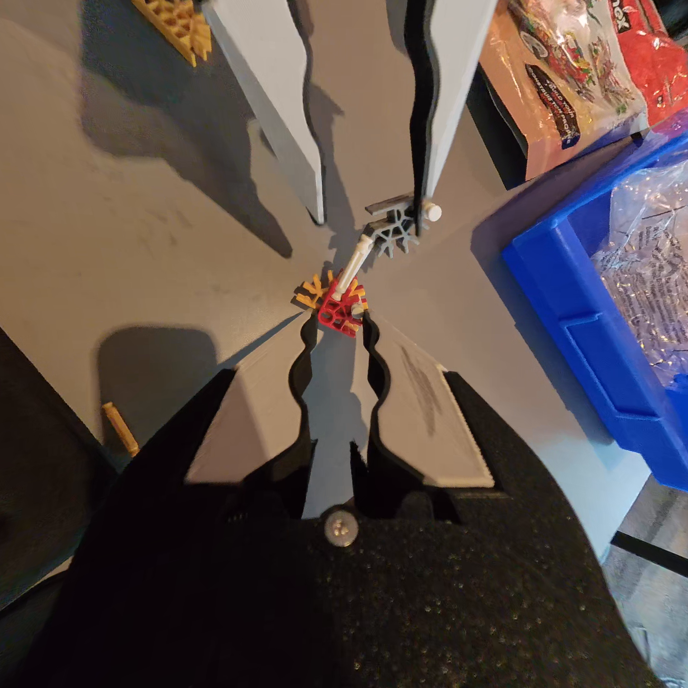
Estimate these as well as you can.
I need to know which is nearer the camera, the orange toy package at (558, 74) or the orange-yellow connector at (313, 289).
orange-yellow connector

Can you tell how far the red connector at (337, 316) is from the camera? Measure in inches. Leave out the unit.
5.8

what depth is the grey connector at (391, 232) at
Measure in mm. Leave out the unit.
135

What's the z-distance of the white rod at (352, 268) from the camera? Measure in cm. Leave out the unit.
13.7

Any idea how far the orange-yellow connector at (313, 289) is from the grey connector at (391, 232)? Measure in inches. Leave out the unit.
1.8

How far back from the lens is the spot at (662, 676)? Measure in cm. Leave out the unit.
123.2

